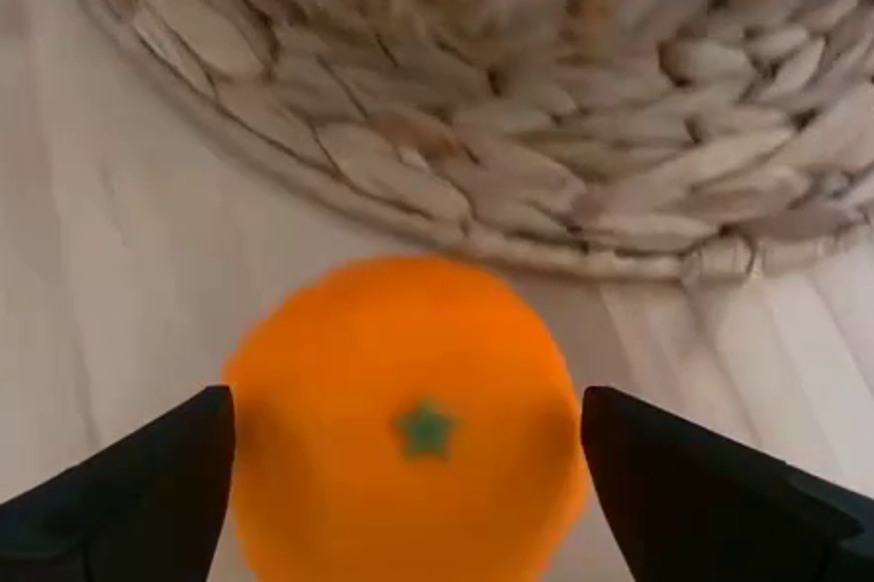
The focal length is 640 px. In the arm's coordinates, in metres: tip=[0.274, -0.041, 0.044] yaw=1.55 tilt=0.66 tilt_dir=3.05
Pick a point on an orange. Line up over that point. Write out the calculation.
Orange: at (410, 512)
Spot straight below the gripper: (422, 408)
Offset right in the picture: about -0.003 m
Offset up in the picture: about -0.017 m
Picture right, in the arm's axes = (cos(yaw), sin(yaw)) = (cos(1.55), sin(1.55)) = (0.021, 1.000)
Picture up, in the arm's axes = (-sin(yaw), cos(yaw)) = (-1.000, 0.021)
Move = offset right * picture right + offset up * picture up = -0.003 * (0.021, 1.000) + (-0.017) * (-1.000, 0.021) = (0.017, -0.003) m
New position = tip + move = (0.274, -0.041) + (0.017, -0.003) = (0.291, -0.044) m
Length of the move = sqrt(0.017^2 + (-0.003)^2) = 0.017 m
Lined up before the move (within 0.02 m)? 0.017 < 0.02, so yes
